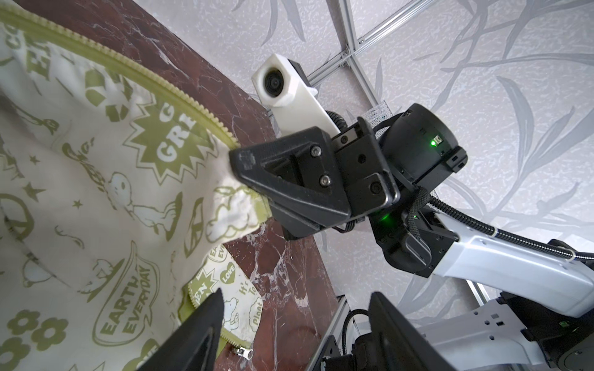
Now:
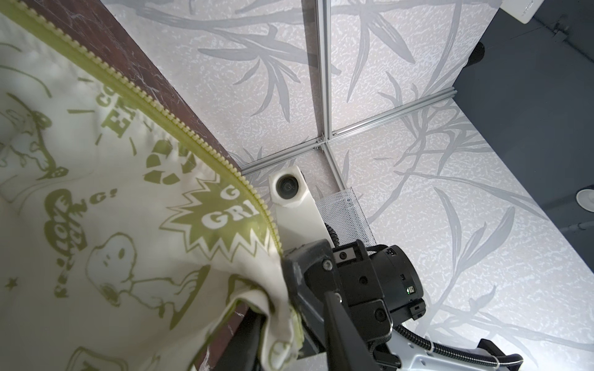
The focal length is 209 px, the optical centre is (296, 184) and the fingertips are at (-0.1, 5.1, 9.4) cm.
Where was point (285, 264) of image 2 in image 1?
[231, 154]
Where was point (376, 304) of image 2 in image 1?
[371, 178]
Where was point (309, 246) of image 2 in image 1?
[286, 135]
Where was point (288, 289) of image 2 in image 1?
[235, 176]
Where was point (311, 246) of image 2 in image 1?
[287, 135]
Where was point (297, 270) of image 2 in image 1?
[247, 157]
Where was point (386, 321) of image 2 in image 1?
[381, 192]
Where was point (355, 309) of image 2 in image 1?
[351, 187]
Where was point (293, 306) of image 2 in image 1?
[253, 188]
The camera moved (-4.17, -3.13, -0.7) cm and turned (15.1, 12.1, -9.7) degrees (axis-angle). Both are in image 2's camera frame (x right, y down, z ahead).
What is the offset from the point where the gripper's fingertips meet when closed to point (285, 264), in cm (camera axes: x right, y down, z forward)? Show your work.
Match in image 1: (231, 154)
Lens distortion: small
With the camera's turn undone = (231, 154) rotated by (-15.1, -12.1, 9.7) degrees = (181, 194)
Parallax in x = 181 - 285 = -104 px
Pixels from centre = 181 - 296 = -115 px
Depth = (focal length * move right - pixels from centre * move ahead) / parallax = (209 * (-4.17) - (-115) * (-0.7)) / (-104) = (-871.53 - 80.5) / (-104) = -952.03 / (-104) = 9.2 cm
Right of the camera ~ -0.5 cm
Down from the camera ~ 3.3 cm
From the fingertips = (right, down, depth) - fingertips = (-0.5, 3.3, 9.2) - (-0.1, 5.1, 9.4) = (-0.4, -1.8, -0.2) cm
Would closing now pinch that exact spot? maybe
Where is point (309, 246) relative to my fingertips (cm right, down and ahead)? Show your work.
Match in image 1: (286, 135)
Lens distortion: small
With the camera's turn undone = (286, 135) rotated by (-15.1, -12.1, 9.7) degrees = (245, 186)
Parallax in x = 245 - 309 = -64 px
Pixels from centre = 245 - 296 = -51 px
Depth = (focal length * move right - pixels from centre * move ahead) / parallax = (209 * (-4.17) - (-51) * (-0.7)) / (-64) = (-871.53 - 35.7) / (-64) = -907.23 / (-64) = 14.2 cm
Right of the camera ~ 0.9 cm
Down from the camera ~ 3.9 cm
From the fingertips = (right, down, depth) - fingertips = (0.9, 3.9, 14.2) - (-0.1, 5.1, 9.4) = (1.0, -1.2, 4.8) cm
Would closing now pinch that exact spot? no
